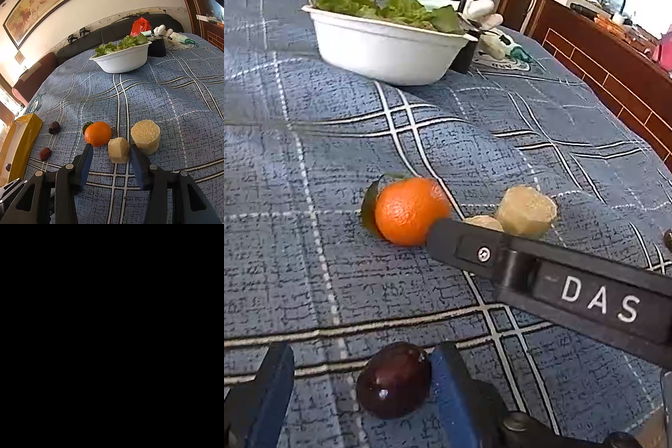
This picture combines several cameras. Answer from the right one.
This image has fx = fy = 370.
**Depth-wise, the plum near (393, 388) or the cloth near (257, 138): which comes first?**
It looks like the plum is nearer.

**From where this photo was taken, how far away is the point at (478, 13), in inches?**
The point at (478, 13) sits about 14.8 inches away.

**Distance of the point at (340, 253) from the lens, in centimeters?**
It's about 16.8 centimeters away.

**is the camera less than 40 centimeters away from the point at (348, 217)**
Yes

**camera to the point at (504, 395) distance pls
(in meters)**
Maybe 0.148 meters.

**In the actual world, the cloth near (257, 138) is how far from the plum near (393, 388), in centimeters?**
Looks like 15.8 centimeters.

